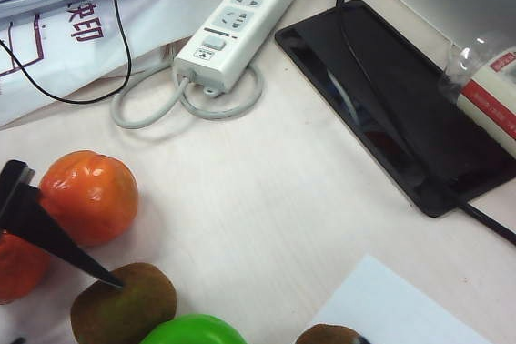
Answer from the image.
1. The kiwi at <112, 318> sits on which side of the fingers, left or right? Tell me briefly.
To line up with the kiwi at <112, 318>, the gripper must shift left.
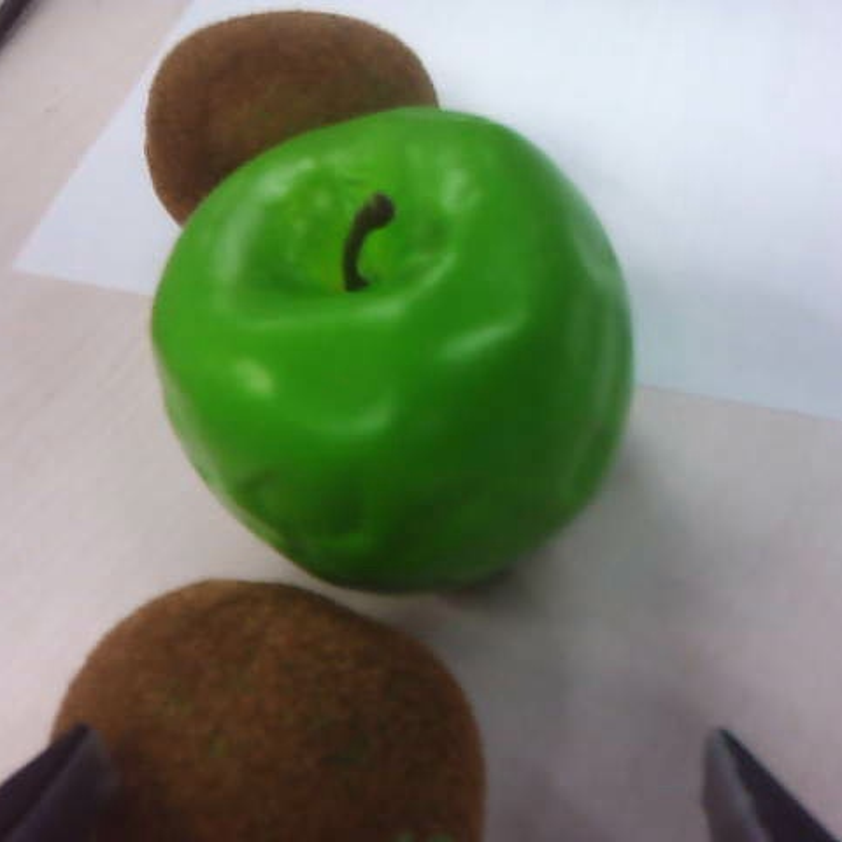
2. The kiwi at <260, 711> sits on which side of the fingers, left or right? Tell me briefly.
To line up with the kiwi at <260, 711>, the gripper must shift left.
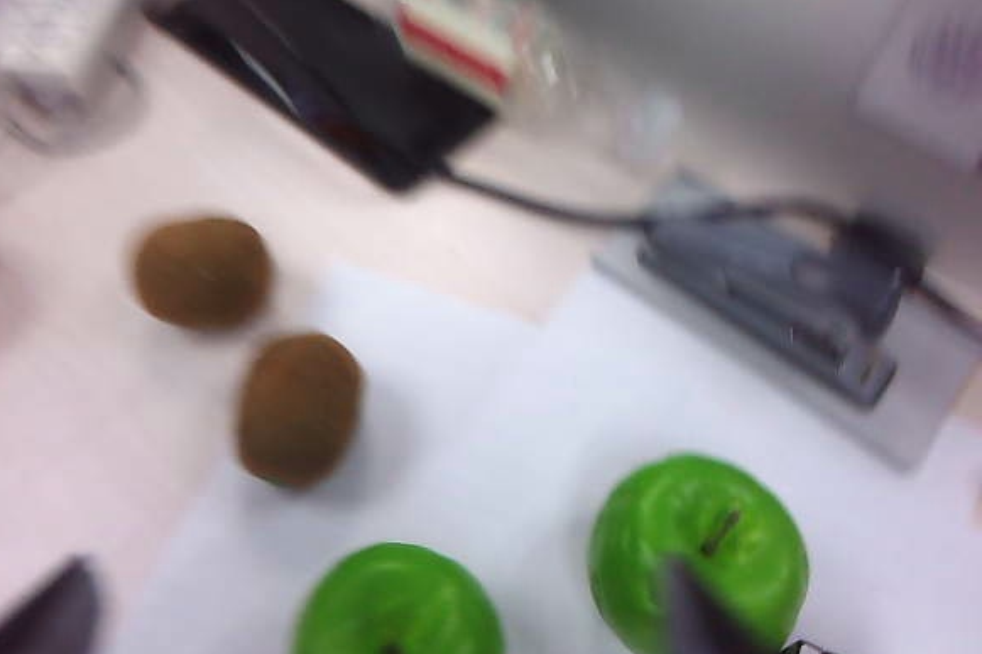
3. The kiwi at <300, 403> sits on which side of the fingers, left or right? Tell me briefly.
To line up with the kiwi at <300, 403>, the gripper must shift left.
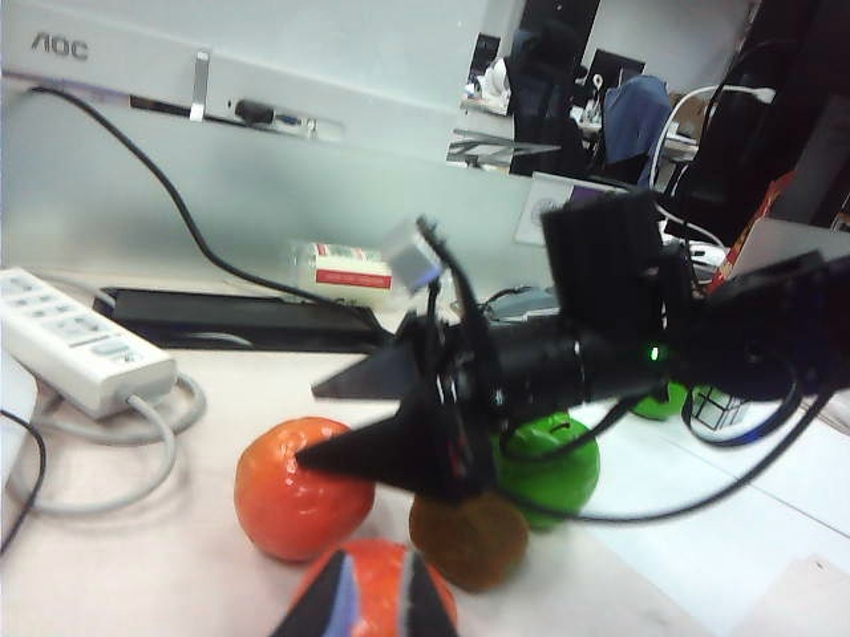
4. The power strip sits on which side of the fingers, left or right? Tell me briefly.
To line up with the power strip, the gripper must shift left.
